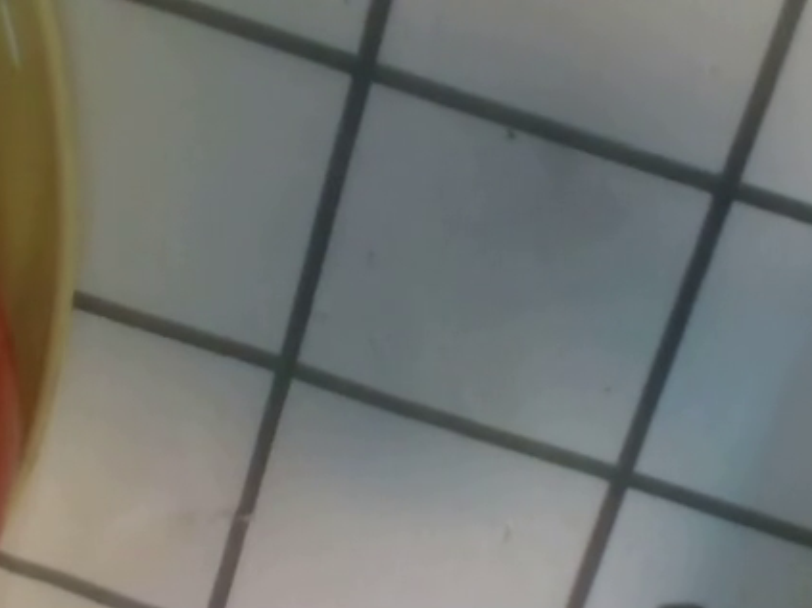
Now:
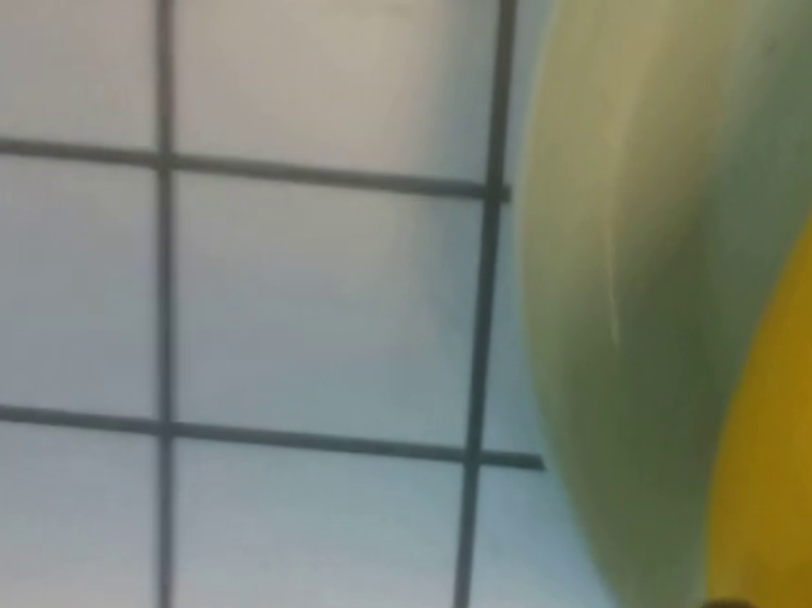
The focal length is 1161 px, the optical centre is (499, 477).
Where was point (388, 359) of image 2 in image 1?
out of view
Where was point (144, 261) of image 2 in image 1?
out of view
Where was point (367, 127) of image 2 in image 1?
out of view
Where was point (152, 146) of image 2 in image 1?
out of view
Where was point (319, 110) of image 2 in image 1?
out of view
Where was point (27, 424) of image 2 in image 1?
out of view
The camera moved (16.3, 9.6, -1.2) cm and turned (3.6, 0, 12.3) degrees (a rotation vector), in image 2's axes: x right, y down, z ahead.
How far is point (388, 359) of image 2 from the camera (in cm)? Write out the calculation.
Same point in image 1: out of view, so can't triangulate
Depth ≈ 18.0 cm
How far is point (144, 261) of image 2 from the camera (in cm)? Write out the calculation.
Same point in image 1: out of view, so can't triangulate
Depth ≈ 17.7 cm
